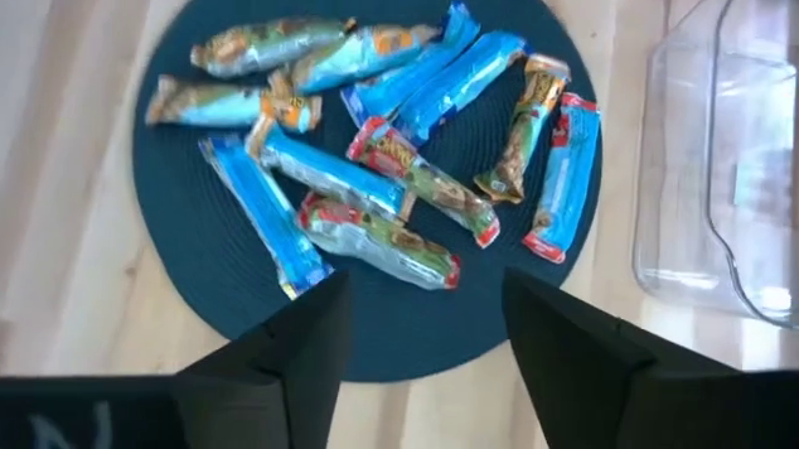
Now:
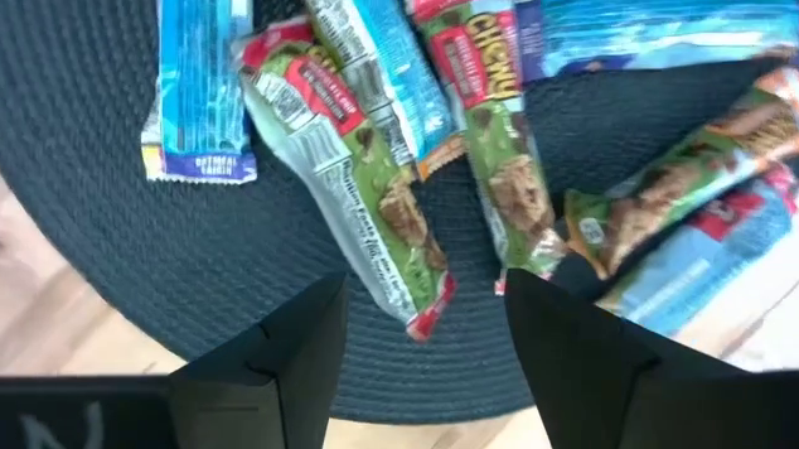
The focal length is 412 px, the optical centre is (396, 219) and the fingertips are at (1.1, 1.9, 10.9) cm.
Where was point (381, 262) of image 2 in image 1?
[411, 265]
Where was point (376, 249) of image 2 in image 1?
[405, 261]
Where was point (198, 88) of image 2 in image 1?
[291, 247]
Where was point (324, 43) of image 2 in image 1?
[326, 195]
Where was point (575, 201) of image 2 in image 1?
[481, 179]
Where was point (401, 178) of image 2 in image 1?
[395, 225]
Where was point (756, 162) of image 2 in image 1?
[545, 103]
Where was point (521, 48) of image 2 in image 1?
[406, 138]
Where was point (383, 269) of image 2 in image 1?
[414, 268]
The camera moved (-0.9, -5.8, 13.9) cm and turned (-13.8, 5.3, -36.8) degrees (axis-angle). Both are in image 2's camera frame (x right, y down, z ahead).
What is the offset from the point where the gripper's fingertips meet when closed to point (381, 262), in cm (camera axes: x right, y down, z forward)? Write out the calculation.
Match in image 1: (411, 265)
Lens distortion: small
Corrected for the turn = (411, 265) rotated by (13.8, -5.3, 36.8) degrees = (376, 160)
Parallax in y = 160 - 262 = -102 px
Pixels from centre = 160 - 219 = -59 px
Depth = (focal length * move down - pixels from centre * move ahead) / parallax = (412 * (-5.8) - (-59) * 13.9) / (-102) = (-2389.6 - (-820.1)) / (-102) = -1569.5 / (-102) = 15.4 cm
Right of the camera = (x - centre x) * depth / focal length = (381 - 396) * 15.4 / 412 = -0.6 cm
Down from the camera = (y - centre y) * depth / focal length = (262 - 219) * 15.4 / 412 = 1.6 cm
Offset = (right, down, depth) - fingertips = (-0.6, 1.6, 15.4) - (1.1, 1.9, 10.9) = (-1.7, -0.3, 4.5) cm
If I closed now, would that point be between the fingertips? no
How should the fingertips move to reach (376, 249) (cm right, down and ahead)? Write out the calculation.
Match in image 1: (405, 261)
Lens distortion: small
Corrected for the turn = (405, 261) rotated by (13.8, -5.3, 36.8) degrees = (373, 153)
Parallax in y = 153 - 249 = -96 px
Pixels from centre = 153 - 219 = -66 px
Depth = (focal length * move down - pixels from centre * move ahead) / parallax = (412 * (-5.8) - (-66) * 13.9) / (-96) = (-2389.6 - (-917.4)) / (-96) = -1472.2 / (-96) = 15.3 cm
Right of the camera = (x - centre x) * depth / focal length = (376 - 396) * 15.3 / 412 = -0.7 cm
Down from the camera = (y - centre y) * depth / focal length = (249 - 219) * 15.3 / 412 = 1.1 cm
Offset = (right, down, depth) - fingertips = (-0.7, 1.1, 15.3) - (1.1, 1.9, 10.9) = (-1.8, -0.8, 4.4) cm
If I closed now, would that point be between the fingertips? no
